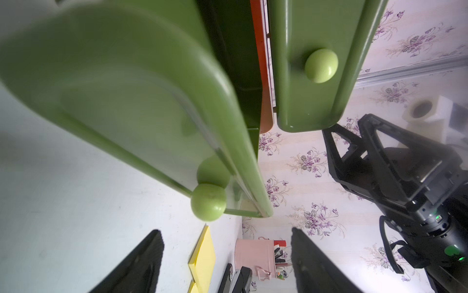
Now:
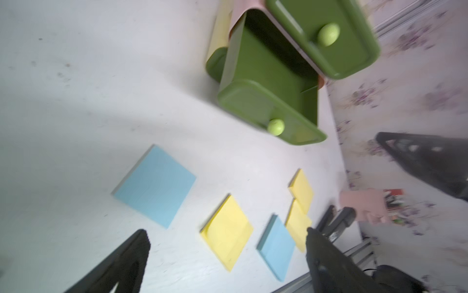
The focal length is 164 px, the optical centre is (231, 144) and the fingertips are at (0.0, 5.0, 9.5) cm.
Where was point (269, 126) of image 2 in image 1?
[202, 201]
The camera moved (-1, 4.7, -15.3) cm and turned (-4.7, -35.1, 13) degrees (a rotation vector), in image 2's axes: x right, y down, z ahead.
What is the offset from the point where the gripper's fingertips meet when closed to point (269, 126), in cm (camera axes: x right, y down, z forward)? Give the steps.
In image 1: (202, 201)
Lens distortion: small
Corrected for the turn = (202, 201) rotated by (4.7, 35.1, -13) degrees = (320, 185)
Shift in y = 185 - 126 = 59 px
Pixels from centre = 185 - 144 = 41 px
Depth = (focal length * move down - pixels from centre * move ahead) / shift = (164 * 4.7 - 41 * (-15.3)) / 59 = (770.8 - (-627.3)) / 59 = 1398.1 / 59 = 23.7 cm
Right of the camera = (x - centre x) * depth / focal length = (269 - 231) * 23.7 / 164 = 5.5 cm
Down from the camera = (y - centre y) * depth / focal length = (126 - 144) * 23.7 / 164 = -2.6 cm
Offset = (right, down, depth) - fingertips = (5.5, -2.6, 23.7) - (0.0, 5.0, 9.5) = (5.5, -7.6, 14.2) cm
Between the fingers? no
